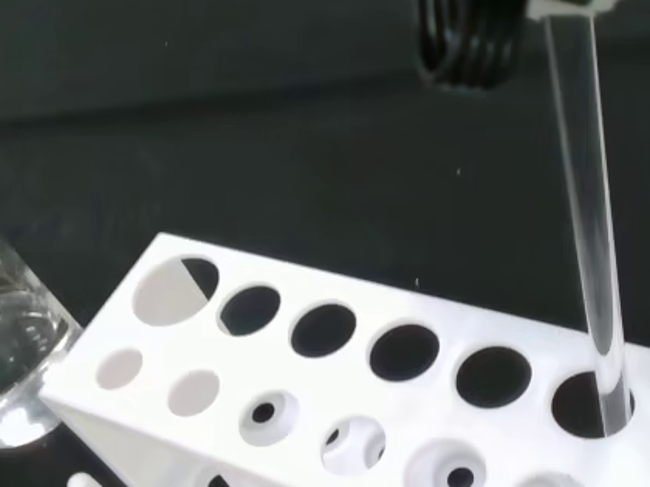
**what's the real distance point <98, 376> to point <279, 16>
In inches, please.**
12.9 in

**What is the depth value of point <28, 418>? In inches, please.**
16.1 in

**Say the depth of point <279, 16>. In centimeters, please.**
57.9 cm

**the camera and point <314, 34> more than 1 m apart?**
no

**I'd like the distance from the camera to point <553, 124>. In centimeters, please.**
44.9 cm

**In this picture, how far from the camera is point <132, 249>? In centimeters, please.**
48.1 cm

